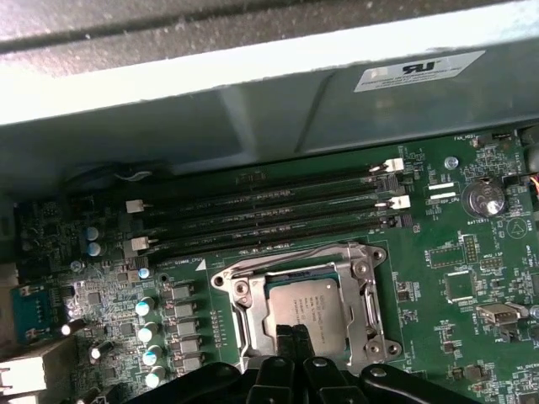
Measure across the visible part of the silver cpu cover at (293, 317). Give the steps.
Actual span ≈ 8.3 cm
Edge pixels: (235, 327), (378, 303)
Apparent span = √((378 - 235)² + (327 - 303)²) = 145 px
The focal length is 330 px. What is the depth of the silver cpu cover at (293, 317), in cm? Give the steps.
Depth = focal length × actual span / apparent span = 330 × 8.3 / 145 = 18.9 cm
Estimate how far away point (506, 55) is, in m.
0.089
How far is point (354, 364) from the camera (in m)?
0.189
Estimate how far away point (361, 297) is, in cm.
18.9
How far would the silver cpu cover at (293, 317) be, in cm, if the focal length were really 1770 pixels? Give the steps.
Depth = focal length × actual span / apparent span = 1770 × 8.3 / 145 = 101.3 cm
